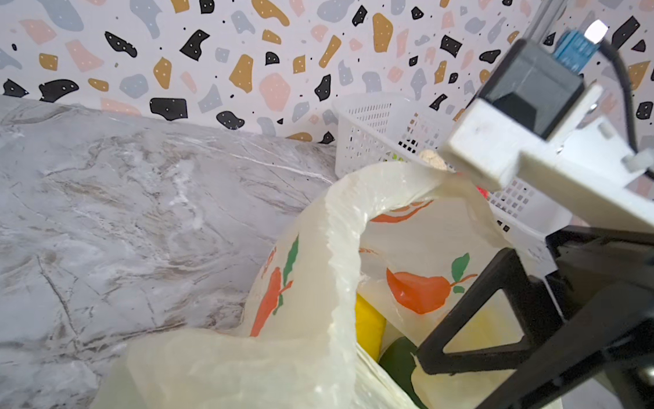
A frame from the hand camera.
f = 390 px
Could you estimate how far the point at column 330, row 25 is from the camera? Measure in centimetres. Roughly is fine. 68
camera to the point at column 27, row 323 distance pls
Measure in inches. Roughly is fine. 11
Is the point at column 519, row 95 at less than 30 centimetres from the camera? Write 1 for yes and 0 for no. 1
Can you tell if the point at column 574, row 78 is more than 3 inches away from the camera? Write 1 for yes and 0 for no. 1
